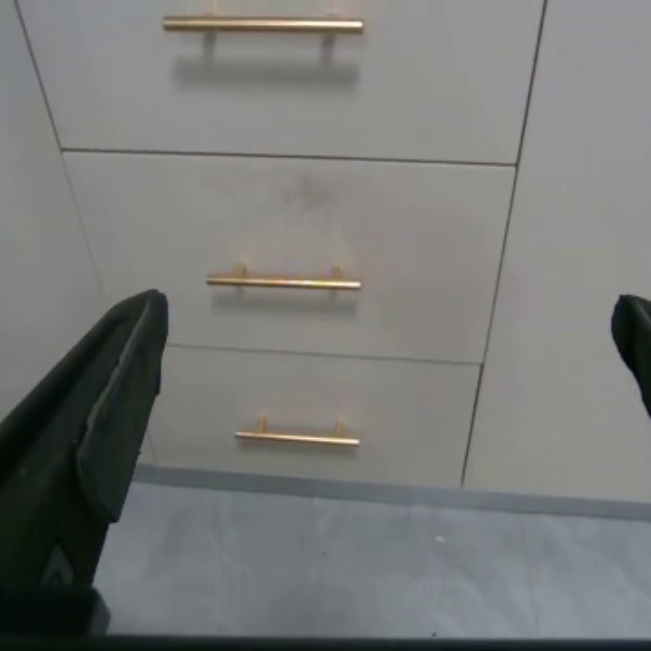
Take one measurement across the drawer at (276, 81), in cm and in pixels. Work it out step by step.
Real span ≈ 39.0 cm
Edge pixels: (42, 81), (528, 81)
Span in the image = 528 - 42 = 486 px
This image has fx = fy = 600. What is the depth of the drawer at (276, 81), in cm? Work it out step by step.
Depth = focal length · real span / span in the image = 600 · 39.0 / 486 = 48.1 cm
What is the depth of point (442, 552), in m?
0.788
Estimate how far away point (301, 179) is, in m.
0.522
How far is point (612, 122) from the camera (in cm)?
46.3
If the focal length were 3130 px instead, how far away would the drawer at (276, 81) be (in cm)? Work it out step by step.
Depth = focal length · real span / span in the image = 3130 · 39.0 / 486 = 251.2 cm
